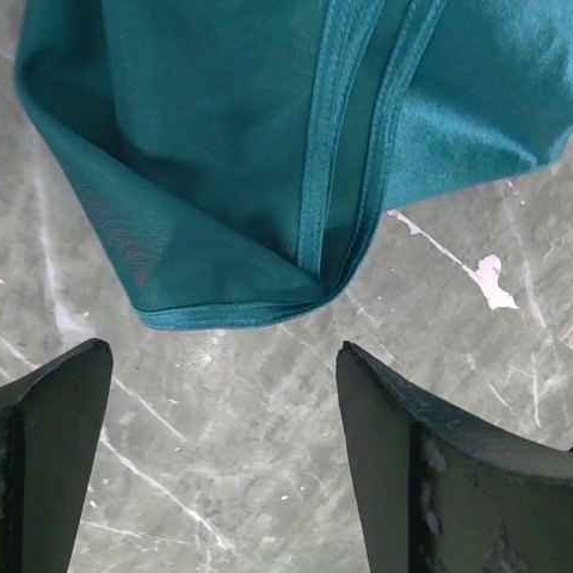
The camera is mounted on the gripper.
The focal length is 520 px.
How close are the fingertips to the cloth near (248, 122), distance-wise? around 7.6cm
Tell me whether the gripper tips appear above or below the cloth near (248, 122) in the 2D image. below
